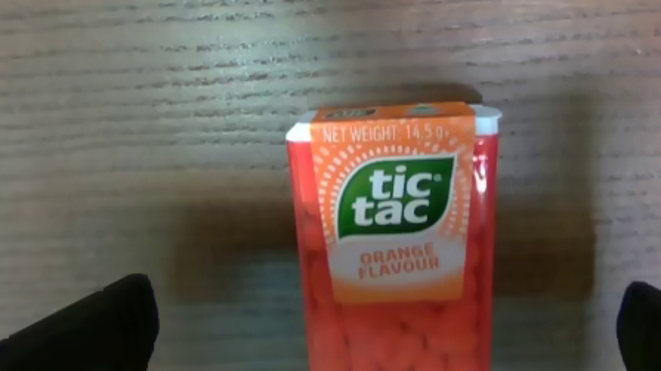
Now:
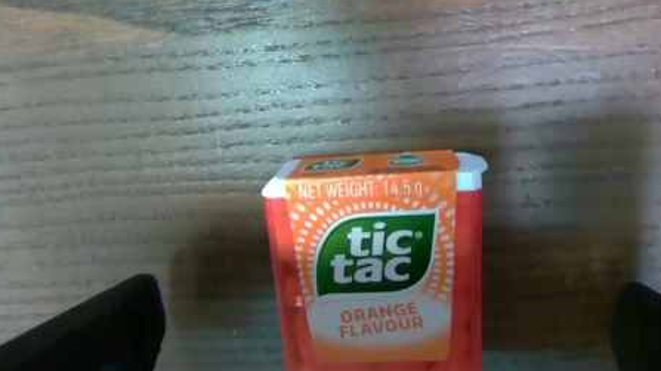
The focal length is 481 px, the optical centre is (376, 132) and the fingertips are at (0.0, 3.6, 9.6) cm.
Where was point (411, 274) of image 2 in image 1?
[429, 216]
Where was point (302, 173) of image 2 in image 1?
[324, 119]
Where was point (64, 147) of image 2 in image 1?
[77, 96]
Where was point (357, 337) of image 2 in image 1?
[375, 278]
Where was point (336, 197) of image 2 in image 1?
[360, 141]
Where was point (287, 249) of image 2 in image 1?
[310, 192]
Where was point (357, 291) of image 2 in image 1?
[377, 233]
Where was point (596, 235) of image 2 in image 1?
[595, 185]
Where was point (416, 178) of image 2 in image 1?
[437, 122]
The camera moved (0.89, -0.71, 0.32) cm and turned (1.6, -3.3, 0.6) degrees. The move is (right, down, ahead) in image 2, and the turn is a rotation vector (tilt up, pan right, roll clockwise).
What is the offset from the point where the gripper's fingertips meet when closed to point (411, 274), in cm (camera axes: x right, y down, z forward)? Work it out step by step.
Match in image 1: (429, 216)
Lens distortion: small
Without the rotation = (429, 216) rotated by (-1.6, 3.3, -0.6) degrees = (459, 230)
Shift in x = 459 − 411 = 48 px
Pixels from centre = 459 − 376 = 83 px
Depth = (focal length × move right − pixels from centre × move ahead) ÷ shift = (481 × 0.89 − 83 × 0.32) ÷ 48 = (428.09 − 26.56) ÷ 48 = 401.53 ÷ 48 = 8.4 cm
Right of the camera = (x − centre x) × depth ÷ focal length = (411 − 376) × 8.4 ÷ 481 = 0.6 cm
Down from the camera = (y − centre y) × depth ÷ focal length = (274 − 132) × 8.4 ÷ 481 = 2.5 cm
From the fingertips = (right, down, depth) − fingertips = (0.6, 2.5, 8.4) − (0.0, 3.6, 9.6) = (0.6, -1.1, -1.2) cm
Is that point where the fingertips would close? maybe
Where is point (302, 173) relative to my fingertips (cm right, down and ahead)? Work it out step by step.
Match in image 1: (324, 119)
Lens distortion: small
Without the rotation = (324, 119) rotated by (-1.6, 3.3, -0.6) degrees = (352, 133)
Shift in x = 352 − 302 = 50 px
Pixels from centre = 352 − 376 = -24 px
Depth = (focal length × move right − pixels from centre × move ahead) ÷ shift = (481 × 0.89 − (-24) × 0.32) ÷ 50 = (428.09 − (-7.68)) ÷ 50 = 435.77 ÷ 50 = 8.7 cm
Right of the camera = (x − centre x) × depth ÷ focal length = (302 − 376) × 8.7 ÷ 481 = -1.3 cm
Down from the camera = (y − centre y) × depth ÷ focal length = (173 − 132) × 8.7 ÷ 481 = 0.7 cm
From the fingertips = (right, down, depth) − fingertips = (-1.3, 0.7, 8.7) − (0.0, 3.6, 9.6) = (-1.3, -2.9, -0.9) cm
Is that point where the fingertips would close? no
